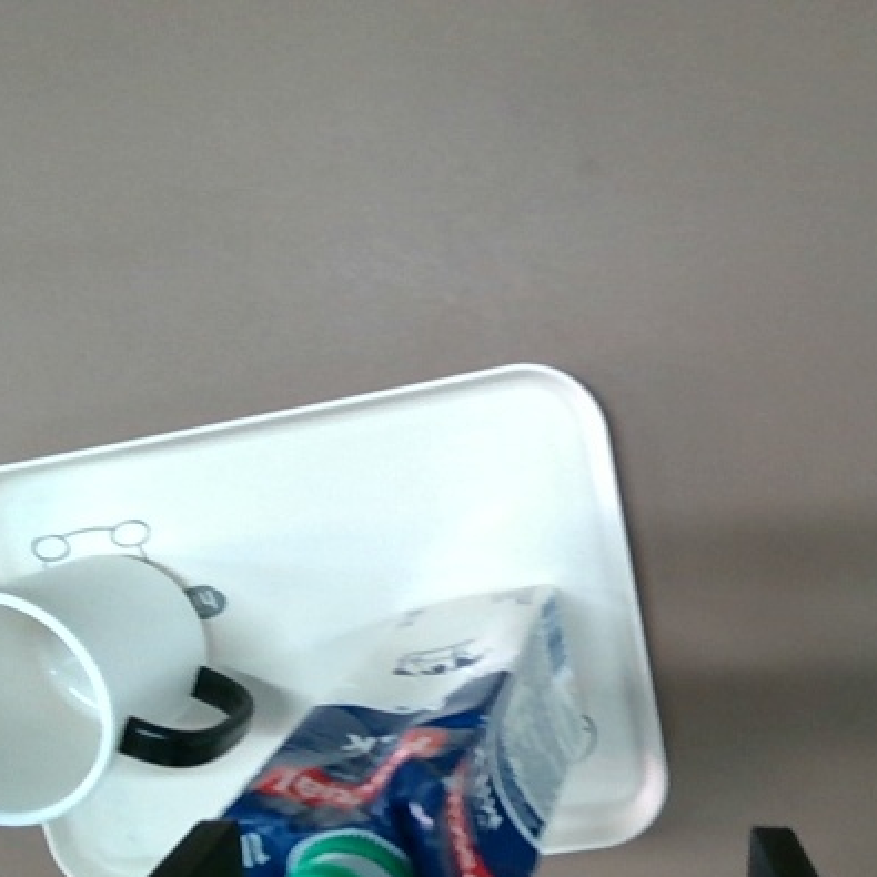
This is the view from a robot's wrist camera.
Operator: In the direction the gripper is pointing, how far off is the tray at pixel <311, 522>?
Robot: 232 mm.
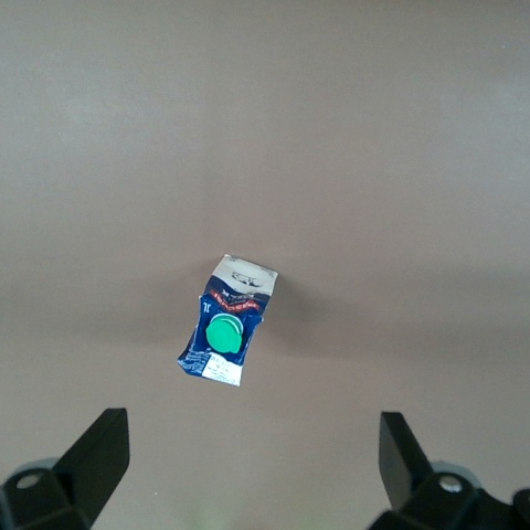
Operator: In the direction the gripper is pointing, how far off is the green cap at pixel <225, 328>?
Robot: 219 mm.
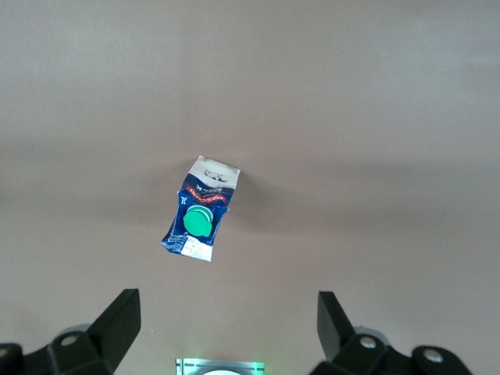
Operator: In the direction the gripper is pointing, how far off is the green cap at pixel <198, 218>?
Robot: 179 mm.
